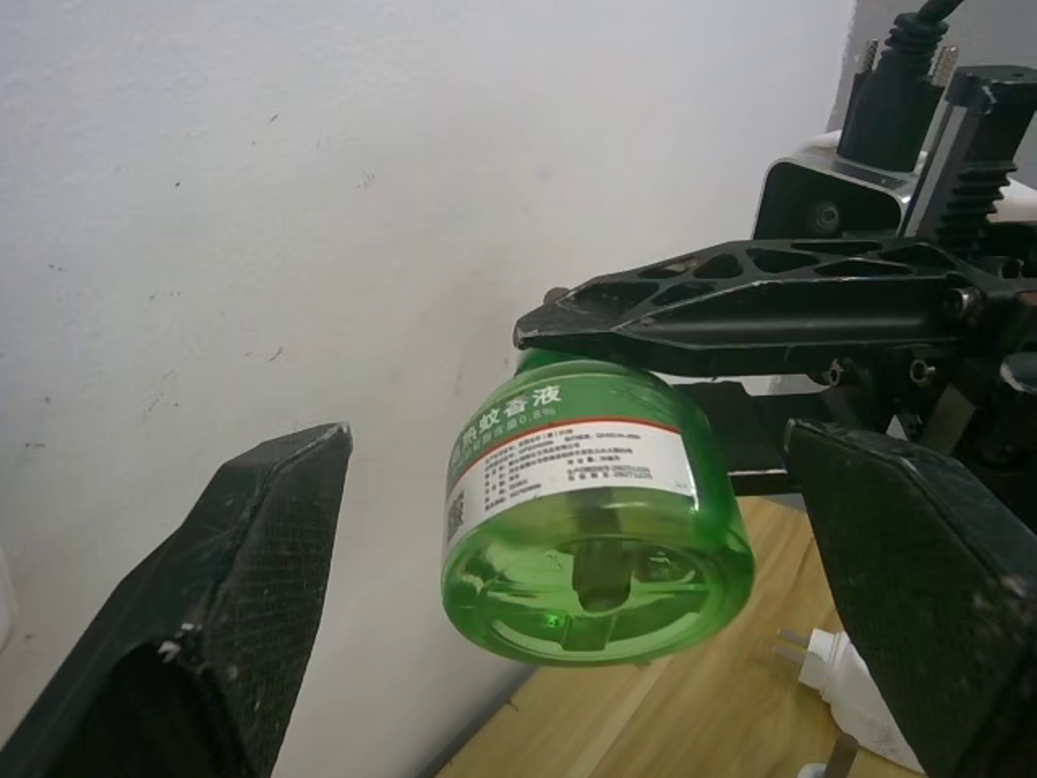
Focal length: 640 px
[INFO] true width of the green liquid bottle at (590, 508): 44 millimeters.
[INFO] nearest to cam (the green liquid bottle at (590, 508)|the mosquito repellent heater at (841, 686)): The green liquid bottle.
